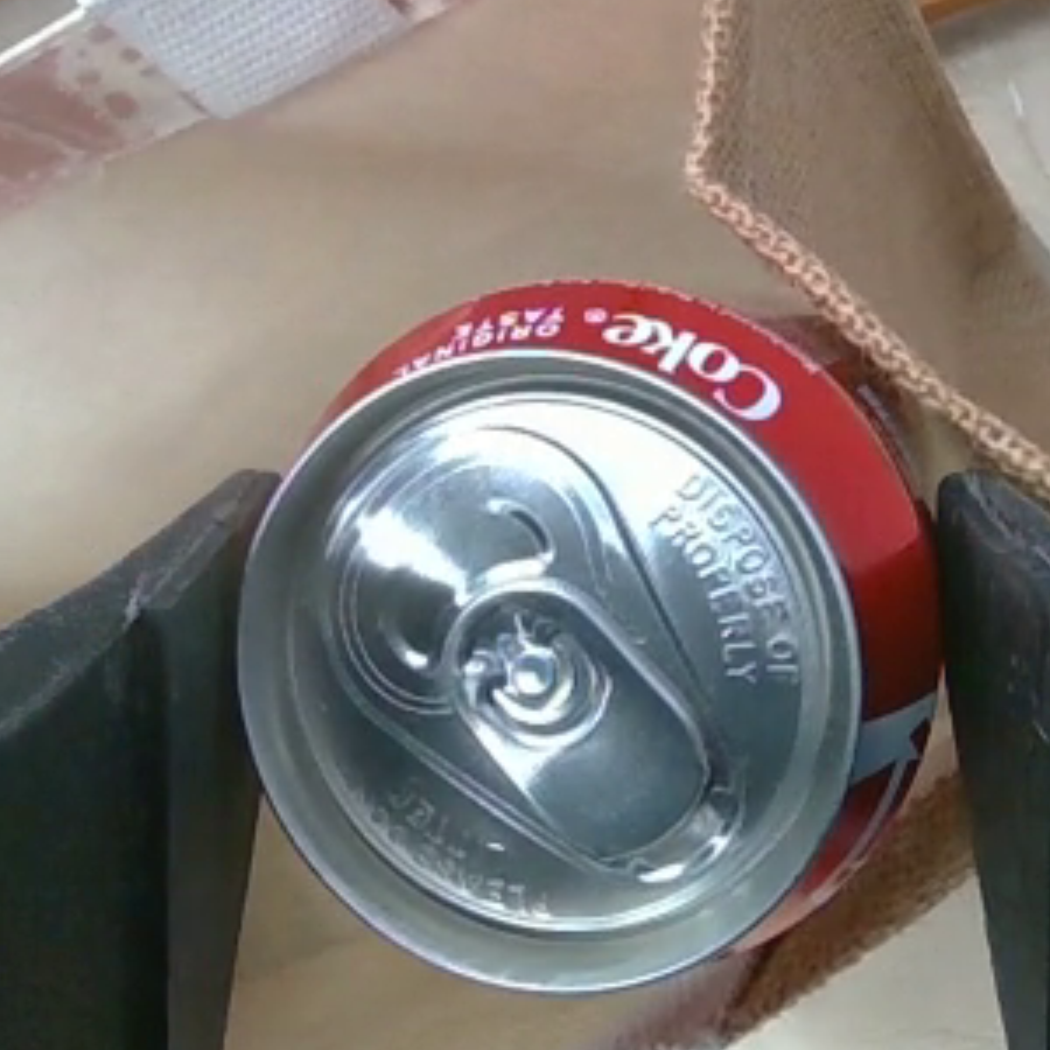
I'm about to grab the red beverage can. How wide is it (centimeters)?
6.1
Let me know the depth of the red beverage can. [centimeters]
11.3
